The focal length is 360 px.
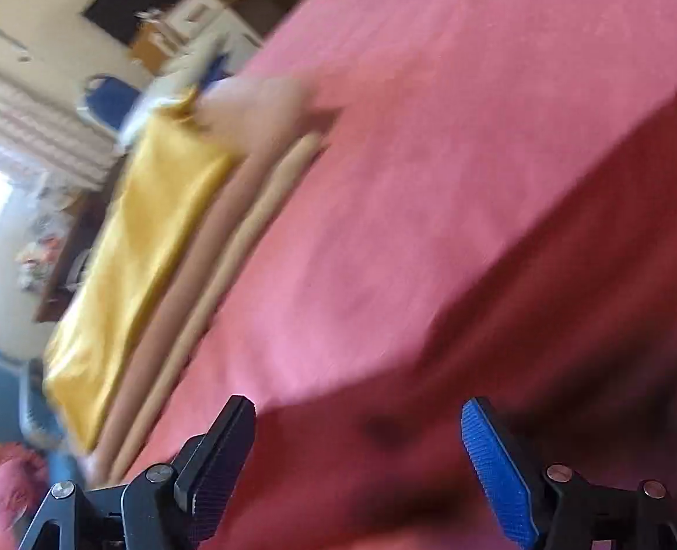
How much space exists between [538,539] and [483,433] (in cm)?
3.7

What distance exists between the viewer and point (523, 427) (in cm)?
8.7

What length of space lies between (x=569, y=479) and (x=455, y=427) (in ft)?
0.14

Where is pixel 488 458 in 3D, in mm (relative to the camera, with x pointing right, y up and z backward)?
(39, -48, -80)

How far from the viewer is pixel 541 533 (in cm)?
4.8

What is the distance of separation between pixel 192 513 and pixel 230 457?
0.094 feet

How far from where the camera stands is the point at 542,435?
0.271 feet

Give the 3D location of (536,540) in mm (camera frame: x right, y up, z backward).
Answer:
(39, -52, -48)

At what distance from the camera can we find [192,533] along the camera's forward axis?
0.194 feet

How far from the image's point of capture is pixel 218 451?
3.32 inches

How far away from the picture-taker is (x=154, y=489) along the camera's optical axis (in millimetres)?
62

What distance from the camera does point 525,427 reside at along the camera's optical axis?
0.09 metres

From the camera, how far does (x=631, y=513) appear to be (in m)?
0.04

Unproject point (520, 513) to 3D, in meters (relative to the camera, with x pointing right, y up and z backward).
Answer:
(0.039, -0.051, -0.058)

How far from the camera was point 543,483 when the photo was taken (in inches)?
2.39
